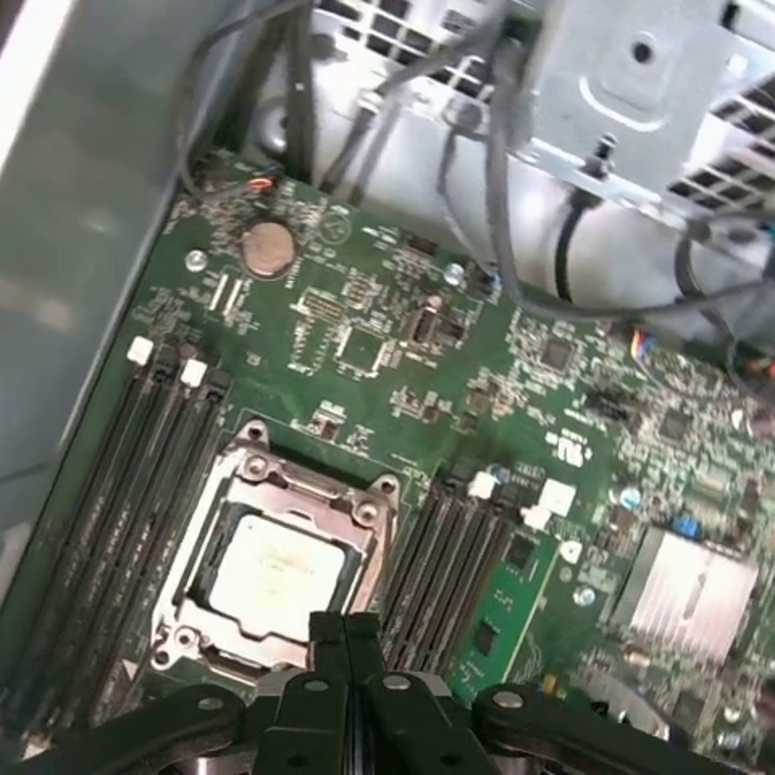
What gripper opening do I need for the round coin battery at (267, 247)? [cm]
about 2.0 centimetres
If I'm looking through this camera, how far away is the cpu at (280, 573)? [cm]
about 24.0 centimetres
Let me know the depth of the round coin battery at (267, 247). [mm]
about 242 millimetres
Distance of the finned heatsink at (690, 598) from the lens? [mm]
about 251 millimetres
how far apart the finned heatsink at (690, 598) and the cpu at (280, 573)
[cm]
about 16.3 centimetres
